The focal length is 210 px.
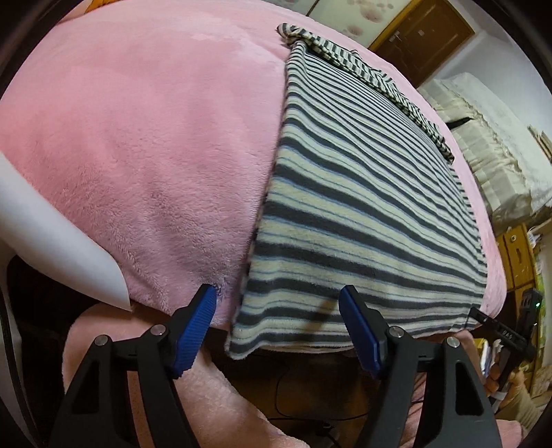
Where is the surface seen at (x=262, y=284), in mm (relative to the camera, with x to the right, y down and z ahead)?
(-7, 31, 108)

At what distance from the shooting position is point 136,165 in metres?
0.095

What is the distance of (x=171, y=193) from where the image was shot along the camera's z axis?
0.100 m

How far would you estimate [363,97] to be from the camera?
0.778 feet

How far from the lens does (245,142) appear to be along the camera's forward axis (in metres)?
0.120

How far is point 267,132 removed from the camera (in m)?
0.128

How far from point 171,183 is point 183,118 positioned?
0.152 feet

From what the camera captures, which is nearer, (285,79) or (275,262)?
(275,262)

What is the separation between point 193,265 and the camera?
0.105m

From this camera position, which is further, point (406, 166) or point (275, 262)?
point (406, 166)

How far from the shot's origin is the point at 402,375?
45 millimetres

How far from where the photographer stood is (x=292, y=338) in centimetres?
11.8

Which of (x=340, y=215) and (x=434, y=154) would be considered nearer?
(x=340, y=215)

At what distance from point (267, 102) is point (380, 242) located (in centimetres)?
13.3

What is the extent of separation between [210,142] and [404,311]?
0.195 meters

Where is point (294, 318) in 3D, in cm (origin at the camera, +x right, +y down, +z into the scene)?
(1.1, 5.7, 11.9)

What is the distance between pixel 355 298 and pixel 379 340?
0.032 m

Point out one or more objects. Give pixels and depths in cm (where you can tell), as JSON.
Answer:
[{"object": "pink blanket", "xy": [137, 137]}, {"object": "striped garment", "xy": [362, 192], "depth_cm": 14.3}]
